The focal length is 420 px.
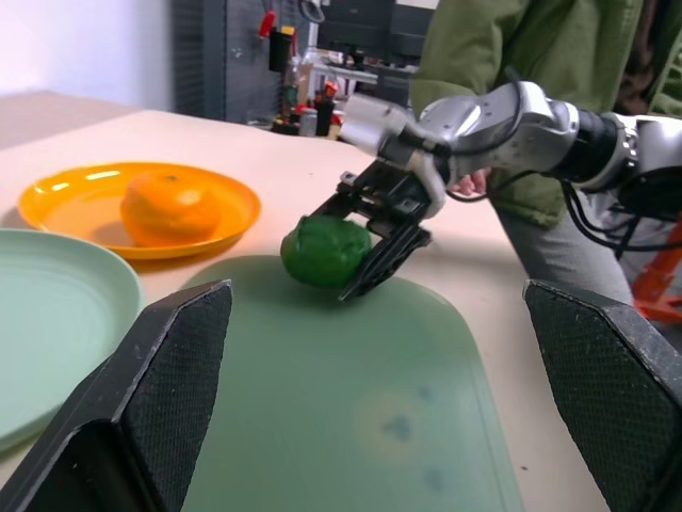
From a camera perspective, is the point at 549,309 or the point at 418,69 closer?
the point at 549,309

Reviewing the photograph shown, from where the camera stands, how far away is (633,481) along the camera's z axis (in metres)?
0.065

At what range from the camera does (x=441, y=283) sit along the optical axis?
1.166 ft

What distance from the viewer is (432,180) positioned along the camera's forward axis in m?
0.307

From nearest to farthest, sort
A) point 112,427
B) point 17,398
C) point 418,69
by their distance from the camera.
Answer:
point 112,427 → point 17,398 → point 418,69

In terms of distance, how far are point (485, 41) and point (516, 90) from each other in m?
0.460

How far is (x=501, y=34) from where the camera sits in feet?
2.390

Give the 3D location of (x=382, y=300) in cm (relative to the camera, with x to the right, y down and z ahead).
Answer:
(3.0, 3.2, 31.6)

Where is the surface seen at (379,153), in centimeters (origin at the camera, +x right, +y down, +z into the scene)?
(2.7, -7.5, 29.9)

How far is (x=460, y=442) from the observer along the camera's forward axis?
21.9 centimetres

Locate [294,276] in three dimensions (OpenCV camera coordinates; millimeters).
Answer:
(-34, 13, 300)

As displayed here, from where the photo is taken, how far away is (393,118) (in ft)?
0.941

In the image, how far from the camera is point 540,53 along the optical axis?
0.780 metres

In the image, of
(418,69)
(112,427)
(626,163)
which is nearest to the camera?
(112,427)

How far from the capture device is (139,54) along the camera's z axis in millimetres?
1013

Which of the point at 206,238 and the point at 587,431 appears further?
the point at 206,238

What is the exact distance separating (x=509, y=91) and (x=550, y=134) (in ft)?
0.160

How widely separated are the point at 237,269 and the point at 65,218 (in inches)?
6.40

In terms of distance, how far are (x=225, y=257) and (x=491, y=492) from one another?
0.248m

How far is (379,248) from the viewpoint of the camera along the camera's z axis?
0.306 metres

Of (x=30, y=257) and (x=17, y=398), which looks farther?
(x=30, y=257)

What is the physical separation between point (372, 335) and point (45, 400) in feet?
0.599

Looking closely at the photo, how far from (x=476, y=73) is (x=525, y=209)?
272 mm
